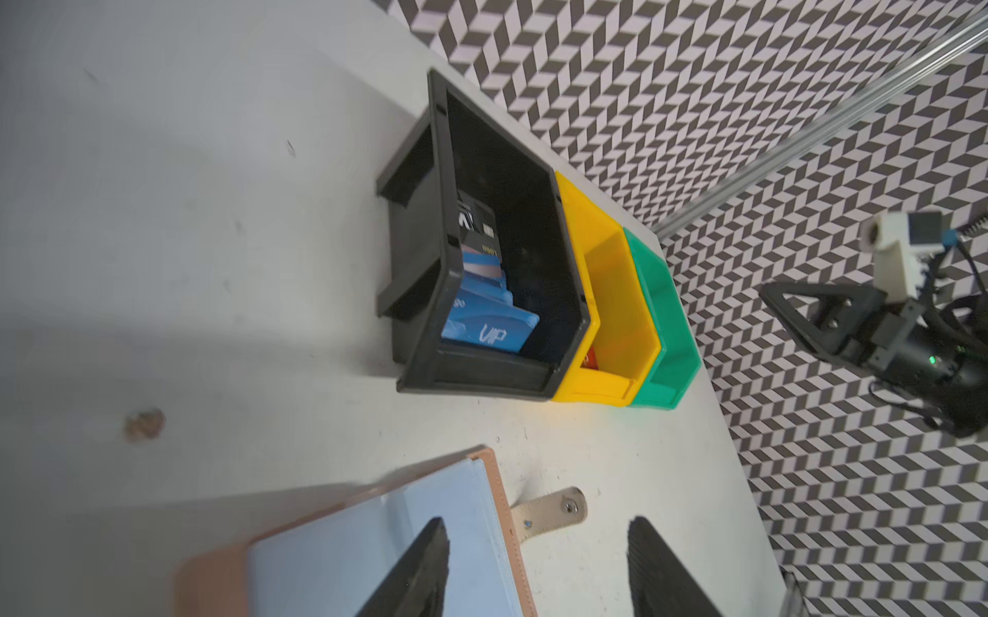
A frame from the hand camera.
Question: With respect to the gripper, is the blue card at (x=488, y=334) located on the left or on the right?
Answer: Left

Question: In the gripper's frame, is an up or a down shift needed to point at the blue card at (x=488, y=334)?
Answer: Down

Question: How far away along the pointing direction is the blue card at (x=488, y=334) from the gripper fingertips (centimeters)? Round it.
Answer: 15cm

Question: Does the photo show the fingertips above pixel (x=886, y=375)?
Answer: No

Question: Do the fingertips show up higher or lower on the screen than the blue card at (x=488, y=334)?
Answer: Lower

